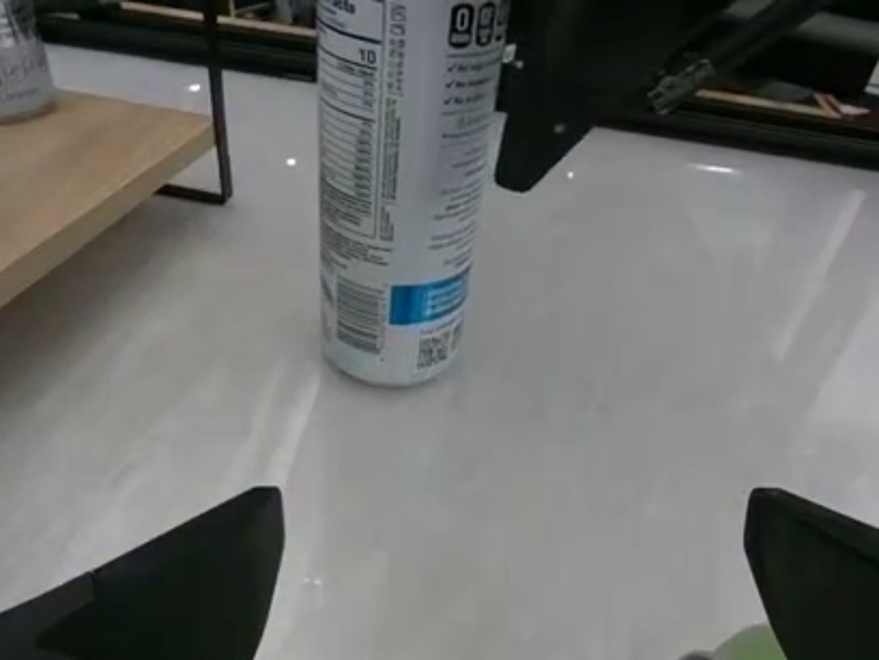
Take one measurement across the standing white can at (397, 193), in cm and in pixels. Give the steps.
True size ~ 5.2 cm
Endpoints: (319, 193), (482, 193)
Size in the image = 482 - 319 = 163 px
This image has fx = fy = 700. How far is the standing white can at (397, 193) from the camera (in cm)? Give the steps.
Depth = focal length * true size / size in the image = 700 * 5.2 / 163 = 22.3 cm
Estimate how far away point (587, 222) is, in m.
0.412
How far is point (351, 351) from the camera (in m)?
0.258
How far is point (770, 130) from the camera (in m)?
0.539
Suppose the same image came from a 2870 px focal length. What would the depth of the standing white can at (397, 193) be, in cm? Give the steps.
Depth = focal length * true size / size in the image = 2870 * 5.2 / 163 = 91.6 cm
